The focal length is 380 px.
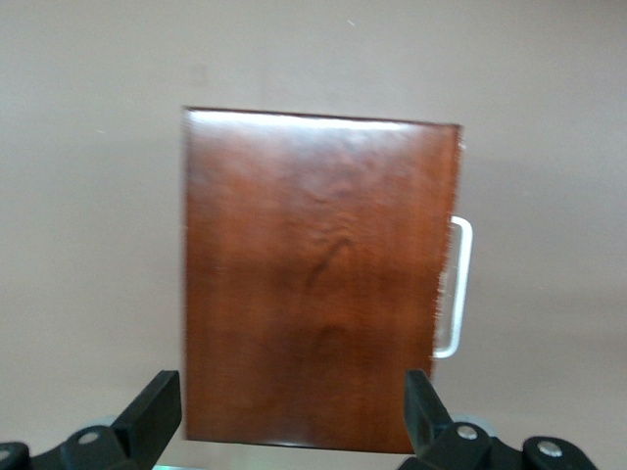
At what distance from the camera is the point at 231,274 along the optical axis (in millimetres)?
372

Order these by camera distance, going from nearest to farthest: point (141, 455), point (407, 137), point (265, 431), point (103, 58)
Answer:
point (141, 455) → point (407, 137) → point (265, 431) → point (103, 58)

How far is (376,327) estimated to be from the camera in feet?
1.241

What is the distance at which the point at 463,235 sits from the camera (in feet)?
1.871

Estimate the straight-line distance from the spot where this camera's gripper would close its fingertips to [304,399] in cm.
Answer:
25.1

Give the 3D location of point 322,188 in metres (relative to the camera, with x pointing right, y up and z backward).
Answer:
(0.006, 0.048, -0.357)

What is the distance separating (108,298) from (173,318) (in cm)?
10.8

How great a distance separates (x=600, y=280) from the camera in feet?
1.900

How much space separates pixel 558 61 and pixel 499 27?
9.8cm

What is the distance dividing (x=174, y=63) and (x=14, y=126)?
25.8 centimetres

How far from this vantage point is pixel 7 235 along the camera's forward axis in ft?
1.906

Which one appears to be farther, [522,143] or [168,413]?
[522,143]

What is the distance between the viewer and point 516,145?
54.9 centimetres

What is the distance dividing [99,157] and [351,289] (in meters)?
0.439

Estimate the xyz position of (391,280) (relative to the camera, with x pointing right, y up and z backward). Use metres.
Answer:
(0.073, -0.040, -0.370)

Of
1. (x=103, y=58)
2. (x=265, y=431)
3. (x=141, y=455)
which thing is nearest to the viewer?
(x=141, y=455)

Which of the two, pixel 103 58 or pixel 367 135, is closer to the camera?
pixel 367 135

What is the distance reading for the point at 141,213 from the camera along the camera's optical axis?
574mm

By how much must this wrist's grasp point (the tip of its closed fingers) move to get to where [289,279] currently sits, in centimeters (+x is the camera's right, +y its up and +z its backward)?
(-1.6, 2.3, -20.7)

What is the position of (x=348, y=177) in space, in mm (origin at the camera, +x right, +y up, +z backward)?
(30, 58, -355)

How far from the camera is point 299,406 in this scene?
1.291 ft

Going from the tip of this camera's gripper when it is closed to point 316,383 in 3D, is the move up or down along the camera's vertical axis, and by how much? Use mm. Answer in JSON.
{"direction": "down", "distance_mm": 86}

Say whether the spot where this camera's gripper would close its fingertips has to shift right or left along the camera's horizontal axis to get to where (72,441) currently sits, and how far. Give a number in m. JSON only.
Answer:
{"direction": "left", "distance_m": 0.057}

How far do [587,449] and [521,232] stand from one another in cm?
38.8

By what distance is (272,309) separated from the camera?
0.377m

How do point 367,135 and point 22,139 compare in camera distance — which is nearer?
point 367,135

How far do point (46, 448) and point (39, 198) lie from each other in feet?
1.388
